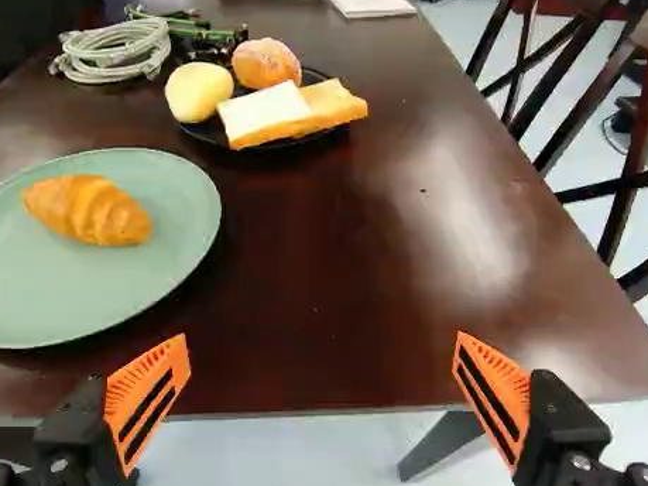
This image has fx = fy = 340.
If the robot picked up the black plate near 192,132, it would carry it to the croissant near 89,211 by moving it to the left in the frame.
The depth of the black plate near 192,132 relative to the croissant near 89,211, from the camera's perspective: farther.
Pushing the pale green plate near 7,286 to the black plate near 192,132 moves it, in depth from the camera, farther
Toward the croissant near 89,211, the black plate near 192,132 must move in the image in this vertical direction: down.
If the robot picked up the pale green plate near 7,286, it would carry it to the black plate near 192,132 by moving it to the right in the frame.
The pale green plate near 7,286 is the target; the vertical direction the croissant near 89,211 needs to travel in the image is down.
